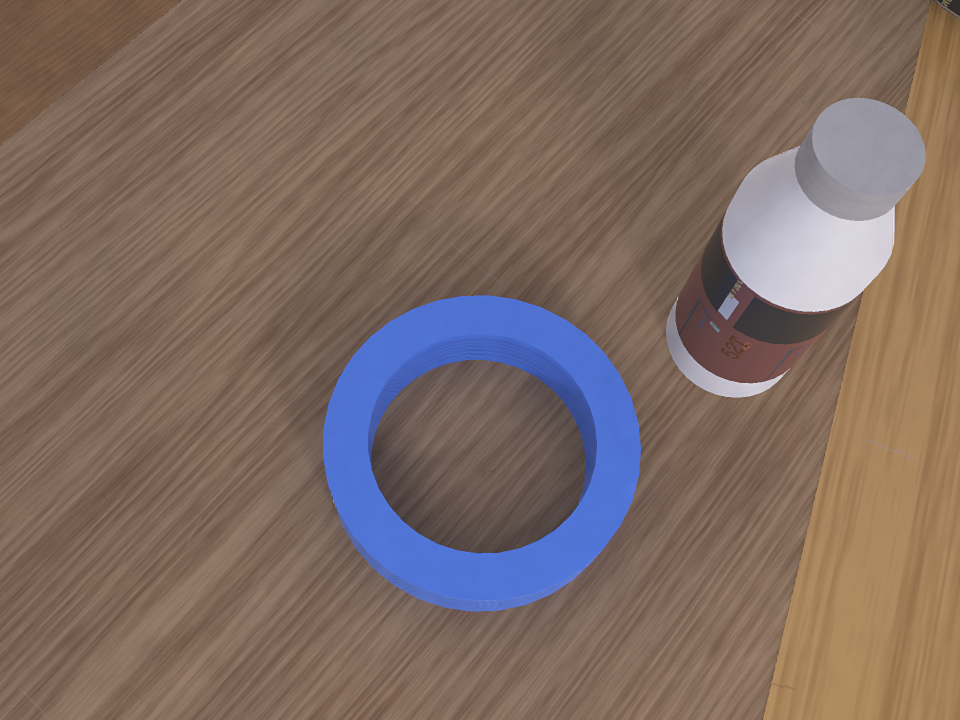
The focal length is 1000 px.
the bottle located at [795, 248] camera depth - 28.0 cm
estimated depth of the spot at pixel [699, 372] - 36.1 cm
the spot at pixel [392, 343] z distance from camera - 34.3 cm
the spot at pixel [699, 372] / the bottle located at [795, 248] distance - 8.9 cm
